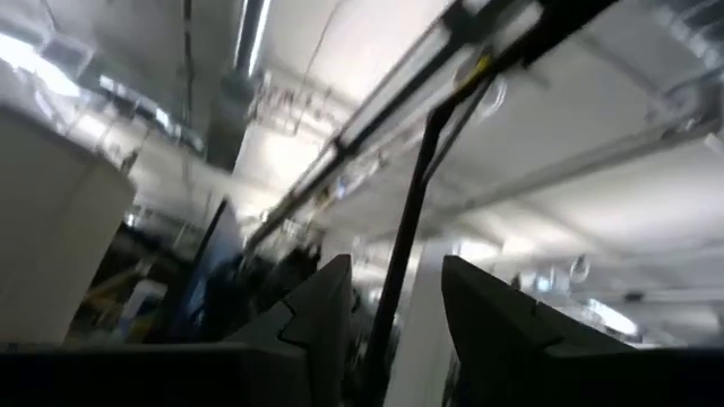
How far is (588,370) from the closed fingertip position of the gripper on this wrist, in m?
0.065

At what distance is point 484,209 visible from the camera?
387.9 centimetres

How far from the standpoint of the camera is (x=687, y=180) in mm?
2672

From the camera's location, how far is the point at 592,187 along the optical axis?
3069 mm

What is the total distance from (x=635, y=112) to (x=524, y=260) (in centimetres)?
272.4

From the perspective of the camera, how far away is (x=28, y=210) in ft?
1.200

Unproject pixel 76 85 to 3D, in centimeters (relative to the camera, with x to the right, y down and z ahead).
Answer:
(-272.6, -115.1, 341.6)

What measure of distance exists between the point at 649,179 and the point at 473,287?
11.350 ft

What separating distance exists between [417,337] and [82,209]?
11.689ft

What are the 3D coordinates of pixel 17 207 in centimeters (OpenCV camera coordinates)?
(-34.5, 0.0, 35.9)

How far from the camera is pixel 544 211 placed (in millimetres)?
3627

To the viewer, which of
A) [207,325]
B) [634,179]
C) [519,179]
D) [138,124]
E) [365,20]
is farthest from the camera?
[138,124]

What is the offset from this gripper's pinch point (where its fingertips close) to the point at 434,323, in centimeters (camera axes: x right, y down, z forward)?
(70.3, 117.4, 362.9)

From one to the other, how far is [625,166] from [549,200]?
0.774 metres

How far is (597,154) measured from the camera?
8.877 feet

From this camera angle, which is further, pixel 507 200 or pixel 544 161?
pixel 507 200

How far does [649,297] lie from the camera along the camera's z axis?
3970 mm

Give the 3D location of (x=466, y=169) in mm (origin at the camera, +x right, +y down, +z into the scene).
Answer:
(947, -357, 3420)

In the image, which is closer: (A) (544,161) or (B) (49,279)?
(B) (49,279)

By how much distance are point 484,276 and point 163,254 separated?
1489mm

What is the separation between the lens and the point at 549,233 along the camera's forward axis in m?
3.956

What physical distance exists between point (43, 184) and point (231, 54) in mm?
2576

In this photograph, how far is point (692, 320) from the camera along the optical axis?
12.388 feet

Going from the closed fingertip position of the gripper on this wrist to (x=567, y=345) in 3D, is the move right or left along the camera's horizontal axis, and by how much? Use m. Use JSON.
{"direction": "right", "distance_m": 0.022}

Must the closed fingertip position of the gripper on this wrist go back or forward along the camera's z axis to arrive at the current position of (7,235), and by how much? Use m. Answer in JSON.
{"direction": "forward", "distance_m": 0.242}

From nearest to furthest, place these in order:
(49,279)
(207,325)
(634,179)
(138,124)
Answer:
(49,279)
(207,325)
(634,179)
(138,124)

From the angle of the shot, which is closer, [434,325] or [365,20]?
[365,20]
